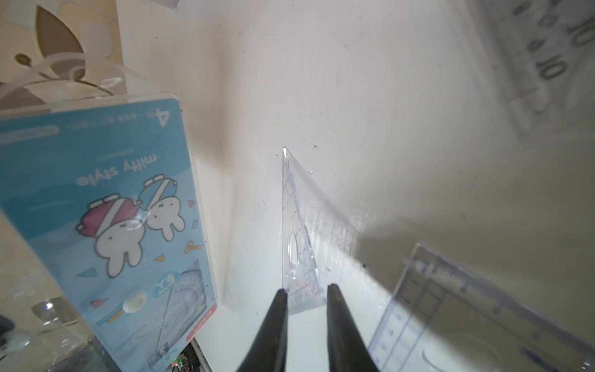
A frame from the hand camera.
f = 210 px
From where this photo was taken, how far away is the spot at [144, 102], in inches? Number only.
4.3
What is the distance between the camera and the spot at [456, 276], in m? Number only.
0.076
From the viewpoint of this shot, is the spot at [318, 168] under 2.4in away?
No
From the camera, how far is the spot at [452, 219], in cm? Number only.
7.4
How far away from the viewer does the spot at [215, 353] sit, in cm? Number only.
26.4
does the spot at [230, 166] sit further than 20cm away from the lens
No
